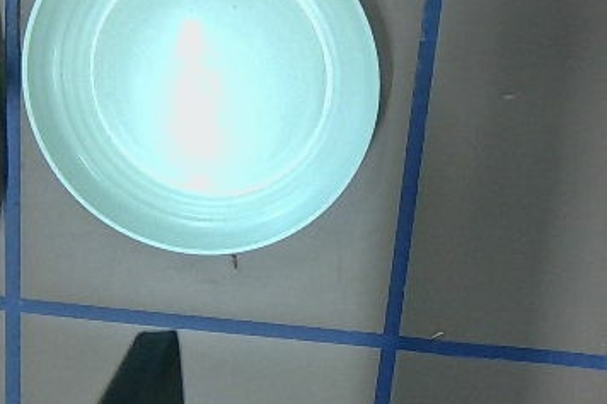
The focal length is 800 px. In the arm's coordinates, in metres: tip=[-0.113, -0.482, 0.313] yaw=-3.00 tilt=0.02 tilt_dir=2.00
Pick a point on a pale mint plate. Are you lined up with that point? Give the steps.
Pale mint plate: pixel (202, 62)
Going straight down, the gripper lands at: (389, 98)
Gap right in the picture ≈ -0.106 m
Gap up in the picture ≈ 0.022 m
Picture right, in the arm's axes = (cos(yaw), sin(yaw)) = (cos(-3.00), sin(-3.00)) = (-0.990, -0.141)
Picture up, in the arm's axes = (-sin(yaw), cos(yaw)) = (0.141, -0.990)
Move = gap right * picture right + gap up * picture up = -0.106 * (-0.990, -0.141) + 0.022 * (0.141, -0.990) = (0.108, -0.007) m
Target = tip + move = (-0.113, -0.482) + (0.108, -0.007) = (-0.005, -0.489) m
Length of the move = sqrt(0.108^2 + (-0.007)^2) = 0.108 m
Lined up (within 0.02 m)? 0.108 >= 0.02, so no
